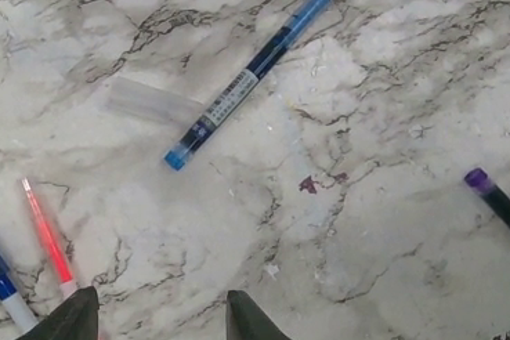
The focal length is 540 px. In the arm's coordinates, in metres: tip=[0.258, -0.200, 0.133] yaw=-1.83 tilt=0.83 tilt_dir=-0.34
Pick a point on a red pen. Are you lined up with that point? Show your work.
Red pen: pixel (49, 239)
Going straight down, the gripper lands at: (152, 261)
Error right in the image ≈ -0.049 m
Error up in the image ≈ 0.011 m
Image right, in the arm's axes = (cos(yaw), sin(yaw)) = (cos(-1.83), sin(-1.83)) = (-0.256, -0.967)
Image up, in the arm's axes = (-sin(yaw), cos(yaw)) = (0.967, -0.256)
Move = error right × image right + error up × image up = -0.049 × (-0.256, -0.967) + 0.011 × (0.967, -0.256) = (0.023, 0.045) m
Goal = tip + move = (0.258, -0.200) + (0.023, 0.045) = (0.281, -0.155) m
Distance to move = √(0.023² + 0.045²) = 0.051 m
Lined up (within 0.02 m)? 0.051 ≥ 0.02, so no
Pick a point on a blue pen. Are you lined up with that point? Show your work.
Blue pen: pixel (270, 54)
Going straight down, the gripper lands at: (152, 261)
Error right in the image ≈ 0.056 m
Error up in the image ≈ 0.099 m
Image right, in the arm's axes = (cos(yaw), sin(yaw)) = (cos(-1.83), sin(-1.83)) = (-0.256, -0.967)
Image up, in the arm's axes = (-sin(yaw), cos(yaw)) = (0.967, -0.256)
Move = error right × image right + error up × image up = 0.056 × (-0.256, -0.967) + 0.099 × (0.967, -0.256) = (0.081, -0.079) m
Goal = tip + move = (0.258, -0.200) + (0.081, -0.079) = (0.339, -0.279) m
Distance to move = √(0.081² + (-0.079)²) = 0.113 m
Lined up (within 0.02 m)? 0.113 ≥ 0.02, so no
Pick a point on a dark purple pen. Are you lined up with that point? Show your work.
Dark purple pen: pixel (478, 178)
Going straight down, the gripper lands at: (152, 261)
Error right in the image ≈ 0.164 m
Error up in the image ≈ 0.040 m
Image right, in the arm's axes = (cos(yaw), sin(yaw)) = (cos(-1.83), sin(-1.83)) = (-0.256, -0.967)
Image up, in the arm's axes = (-sin(yaw), cos(yaw)) = (0.967, -0.256)
Move = error right × image right + error up × image up = 0.164 × (-0.256, -0.967) + 0.040 × (0.967, -0.256) = (-0.003, -0.169) m
Goal = tip + move = (0.258, -0.200) + (-0.003, -0.169) = (0.255, -0.369) m
Distance to move = √((-0.003)² + (-0.169)²) = 0.169 m
Lined up (within 0.02 m)? 0.169 ≥ 0.02, so no
